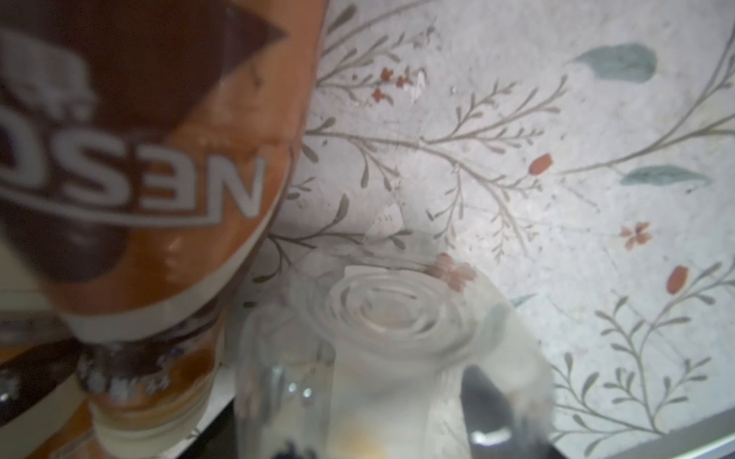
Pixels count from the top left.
In terms of depth, which comes first from the camera: the spot at (578, 370) or the spot at (183, 330)?
Answer:
the spot at (183, 330)
Out of the spot at (84, 402) and the spot at (545, 377), which is closer in?
Answer:
the spot at (84, 402)
The spot at (561, 334) is how far from the camera? I need it in millimeters. No need to be exact.
Answer:
104 mm
Can you tell how far the spot at (606, 179) is from the camera? I need it in millimeters. No need to be exact.
Answer:
89 mm
What's the camera depth reading for the spot at (183, 281)? I need it in millimeters. No need to be exact.
Answer:
52 mm
How much distance lies between the spot at (183, 330) and the spot at (606, 179), point to point? I need it in millimeters. No need to be exact.
Answer:
136 mm
